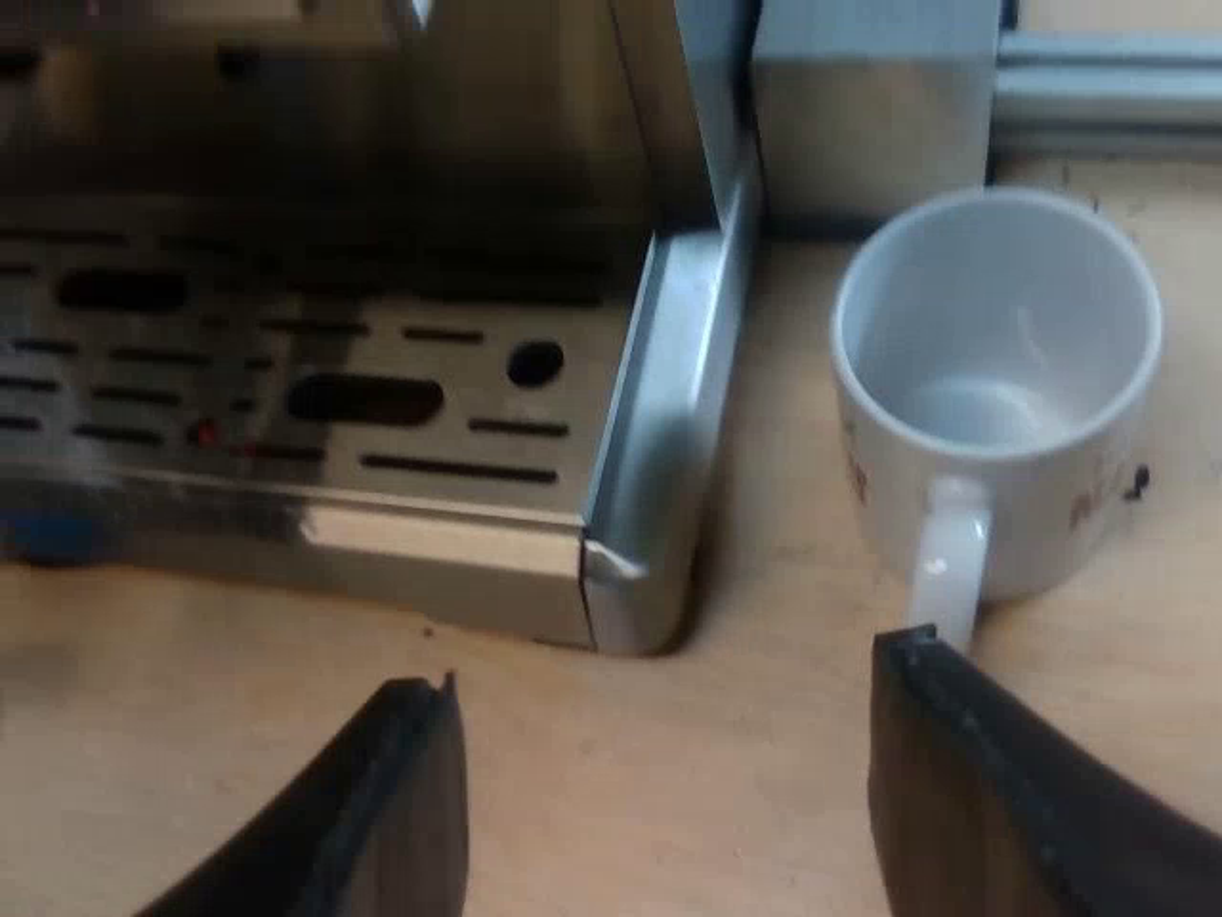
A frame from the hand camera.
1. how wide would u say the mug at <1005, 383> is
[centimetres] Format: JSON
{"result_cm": 7.8}
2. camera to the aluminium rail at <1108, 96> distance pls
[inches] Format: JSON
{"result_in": 15.9}
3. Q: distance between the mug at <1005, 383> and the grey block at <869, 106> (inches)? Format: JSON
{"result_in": 4.0}
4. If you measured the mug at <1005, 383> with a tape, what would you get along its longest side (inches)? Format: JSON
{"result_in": 4.9}
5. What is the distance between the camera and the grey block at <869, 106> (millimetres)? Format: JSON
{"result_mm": 386}
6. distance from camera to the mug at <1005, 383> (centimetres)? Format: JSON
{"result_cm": 38.1}
